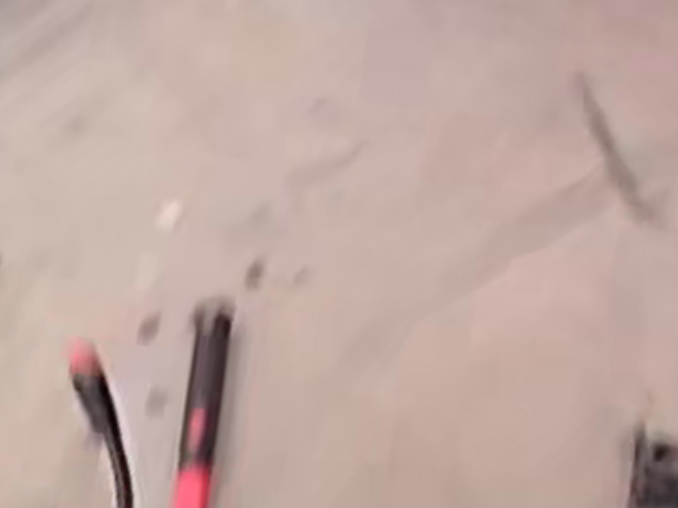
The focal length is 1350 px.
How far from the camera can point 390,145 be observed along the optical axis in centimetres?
108.9

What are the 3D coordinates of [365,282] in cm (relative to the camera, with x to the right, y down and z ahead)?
(2.0, 2.1, 99.0)

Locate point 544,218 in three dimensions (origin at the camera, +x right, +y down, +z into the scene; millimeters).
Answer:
(155, -27, 1008)

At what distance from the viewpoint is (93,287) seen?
1005 millimetres

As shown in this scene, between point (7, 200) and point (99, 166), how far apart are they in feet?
0.239

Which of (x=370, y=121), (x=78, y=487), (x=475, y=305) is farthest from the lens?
(x=370, y=121)

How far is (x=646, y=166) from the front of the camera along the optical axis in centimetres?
102.9

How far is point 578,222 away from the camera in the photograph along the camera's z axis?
999mm

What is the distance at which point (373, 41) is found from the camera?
116.8 cm

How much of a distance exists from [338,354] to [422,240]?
0.133m

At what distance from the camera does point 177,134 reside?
3.597 ft

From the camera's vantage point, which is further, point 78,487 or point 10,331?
point 10,331

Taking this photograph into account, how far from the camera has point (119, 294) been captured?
3.289 feet

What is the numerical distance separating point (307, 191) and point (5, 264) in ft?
0.751

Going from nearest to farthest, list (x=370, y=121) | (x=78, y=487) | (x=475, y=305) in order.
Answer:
1. (x=78, y=487)
2. (x=475, y=305)
3. (x=370, y=121)

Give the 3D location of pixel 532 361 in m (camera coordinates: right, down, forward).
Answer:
(0.132, 0.073, 0.914)

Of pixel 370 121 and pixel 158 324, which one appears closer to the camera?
pixel 158 324

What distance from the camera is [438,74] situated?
114.1 centimetres

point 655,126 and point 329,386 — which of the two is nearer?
point 329,386

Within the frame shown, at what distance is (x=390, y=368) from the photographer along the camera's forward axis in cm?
92.0

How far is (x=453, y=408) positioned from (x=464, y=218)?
187 millimetres

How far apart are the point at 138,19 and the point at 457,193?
0.335 metres

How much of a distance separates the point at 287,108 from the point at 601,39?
0.904 feet
